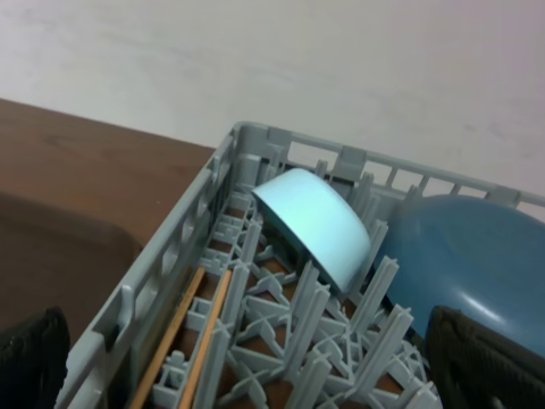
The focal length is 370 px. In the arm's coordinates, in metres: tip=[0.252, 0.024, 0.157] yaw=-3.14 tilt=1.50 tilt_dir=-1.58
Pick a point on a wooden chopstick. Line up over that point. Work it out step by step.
Wooden chopstick: pixel (158, 359)
Going straight down, the gripper lands: below the picture
Gap right in the picture ≈ -0.033 m
Gap up in the picture ≈ 0.100 m
Picture right, in the arm's axes = (cos(yaw), sin(yaw)) = (cos(-3.14), sin(-3.14)) = (-1.000, -0.002)
Picture up, in the arm's axes = (-sin(yaw), cos(yaw)) = (0.002, -1.000)
Move = gap right × picture right + gap up × picture up = -0.033 × (-1.000, -0.002) + 0.100 × (0.002, -1.000) = (0.033, -0.100) m
Target = tip + move = (0.252, 0.024) + (0.033, -0.100) = (0.285, -0.076) m
Length of the move = √(0.033² + (-0.100)²) = 0.105 m
Already lined up (within 0.02 m)? 0.105 ≥ 0.02, so no
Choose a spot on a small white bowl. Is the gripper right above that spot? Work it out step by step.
Small white bowl: pixel (304, 208)
Going straight down, the gripper lands: below the picture
Gap right in the picture ≈ 0.057 m
Gap up in the picture ≈ 0.178 m
Picture right, in the arm's axes = (cos(yaw), sin(yaw)) = (cos(-3.14), sin(-3.14)) = (-1.000, -0.002)
Picture up, in the arm's axes = (-sin(yaw), cos(yaw)) = (0.002, -1.000)
Move = gap right × picture right + gap up × picture up = 0.057 × (-1.000, -0.002) + 0.178 × (0.002, -1.000) = (-0.057, -0.178) m
Target = tip + move = (0.252, 0.024) + (-0.057, -0.178) = (0.195, -0.154) m
Length of the move = √((-0.057)² + (-0.178)²) = 0.187 m
Lined up (within 0.02 m)? 0.187 ≥ 0.02, so no
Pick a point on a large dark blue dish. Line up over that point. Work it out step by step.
Large dark blue dish: pixel (488, 265)
Going straight down, the gripper lands: below the picture
Gap right in the picture ≈ 0.207 m
Gap up in the picture ≈ 0.163 m
Picture right, in the arm's axes = (cos(yaw), sin(yaw)) = (cos(-3.14), sin(-3.14)) = (-1.000, -0.002)
Picture up, in the arm's axes = (-sin(yaw), cos(yaw)) = (0.002, -1.000)
Move = gap right × picture right + gap up × picture up = 0.207 × (-1.000, -0.002) + 0.163 × (0.002, -1.000) = (-0.207, -0.163) m
Target = tip + move = (0.252, 0.024) + (-0.207, -0.163) = (0.045, -0.139) m
Length of the move = √((-0.207)² + (-0.163)²) = 0.263 m
Already lined up (within 0.02 m)? 0.263 ≥ 0.02, so no
